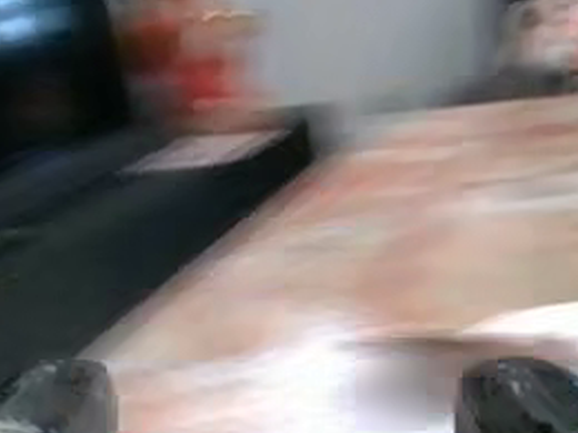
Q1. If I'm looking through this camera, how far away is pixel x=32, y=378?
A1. 8.4 cm

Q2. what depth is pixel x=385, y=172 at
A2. 85.8 cm

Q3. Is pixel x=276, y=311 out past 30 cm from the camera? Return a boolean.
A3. true

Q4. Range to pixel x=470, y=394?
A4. 9.9 cm

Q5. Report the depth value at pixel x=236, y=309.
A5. 55.4 cm

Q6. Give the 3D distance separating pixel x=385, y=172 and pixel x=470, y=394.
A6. 76.4 cm

